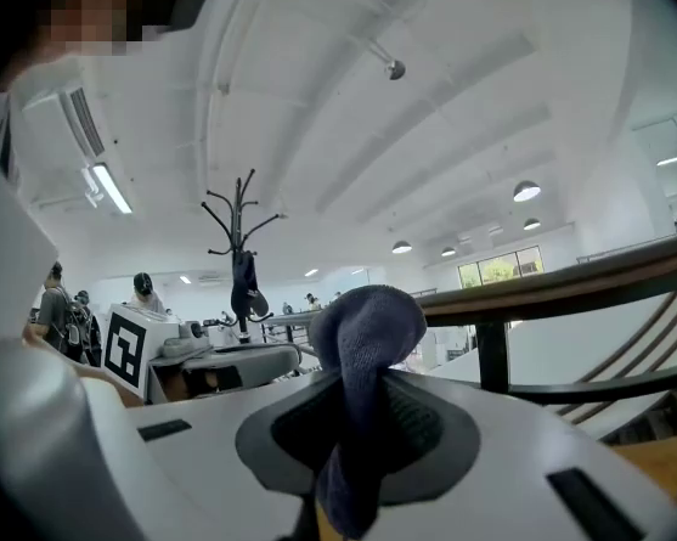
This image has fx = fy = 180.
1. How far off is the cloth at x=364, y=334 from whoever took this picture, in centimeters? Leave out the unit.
9.8
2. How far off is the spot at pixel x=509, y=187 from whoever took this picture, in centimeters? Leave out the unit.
396.4
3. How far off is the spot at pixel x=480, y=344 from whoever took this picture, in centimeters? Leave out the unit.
30.6
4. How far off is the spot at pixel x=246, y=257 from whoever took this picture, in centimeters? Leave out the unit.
80.3
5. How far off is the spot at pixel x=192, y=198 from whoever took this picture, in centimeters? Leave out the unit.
380.9
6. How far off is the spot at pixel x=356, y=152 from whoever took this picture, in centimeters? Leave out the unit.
385.5
